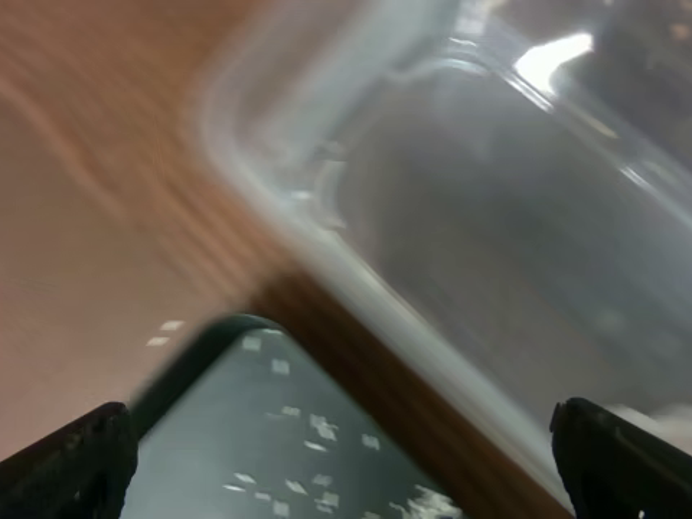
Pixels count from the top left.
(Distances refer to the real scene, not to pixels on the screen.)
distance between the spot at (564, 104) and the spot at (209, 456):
9 inches.
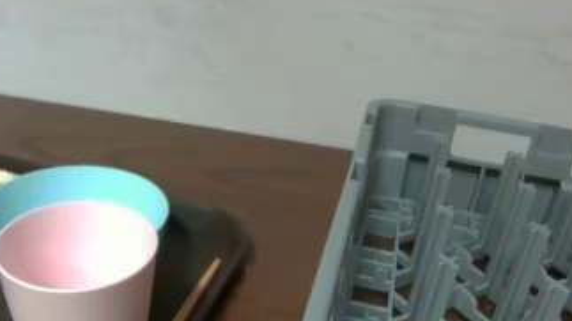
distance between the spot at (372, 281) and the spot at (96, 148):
12 inches.
